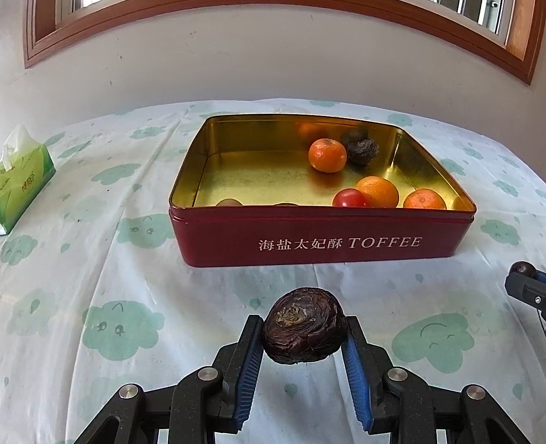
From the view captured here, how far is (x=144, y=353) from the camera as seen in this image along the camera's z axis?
136 mm

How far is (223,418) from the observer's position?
0.195ft

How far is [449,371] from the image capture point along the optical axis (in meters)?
0.12

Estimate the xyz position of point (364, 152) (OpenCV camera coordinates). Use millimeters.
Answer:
(103, -83, 291)

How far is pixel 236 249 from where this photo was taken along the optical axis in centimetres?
17.8

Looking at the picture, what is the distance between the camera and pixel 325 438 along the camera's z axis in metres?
0.10

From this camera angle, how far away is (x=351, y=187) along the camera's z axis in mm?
273

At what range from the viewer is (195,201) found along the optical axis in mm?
244

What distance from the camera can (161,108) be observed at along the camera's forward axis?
1.548ft

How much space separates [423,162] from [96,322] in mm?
332

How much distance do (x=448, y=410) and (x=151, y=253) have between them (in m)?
0.21

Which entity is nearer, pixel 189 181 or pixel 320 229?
pixel 320 229

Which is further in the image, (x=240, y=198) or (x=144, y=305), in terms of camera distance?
(x=240, y=198)

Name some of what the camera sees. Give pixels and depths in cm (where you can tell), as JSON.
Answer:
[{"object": "green tissue box", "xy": [12, 182]}, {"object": "red TOFFEE tin", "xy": [322, 241], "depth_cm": 17.8}, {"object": "red tomato", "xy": [349, 198], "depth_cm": 21.0}, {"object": "wrinkled dark brown fruit", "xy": [303, 331], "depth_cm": 9.9}]

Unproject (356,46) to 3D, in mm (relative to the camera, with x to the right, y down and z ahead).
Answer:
(183, -427, 521)

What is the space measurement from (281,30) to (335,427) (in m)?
0.68

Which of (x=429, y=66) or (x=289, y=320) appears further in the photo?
(x=429, y=66)

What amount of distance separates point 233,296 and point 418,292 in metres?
0.13
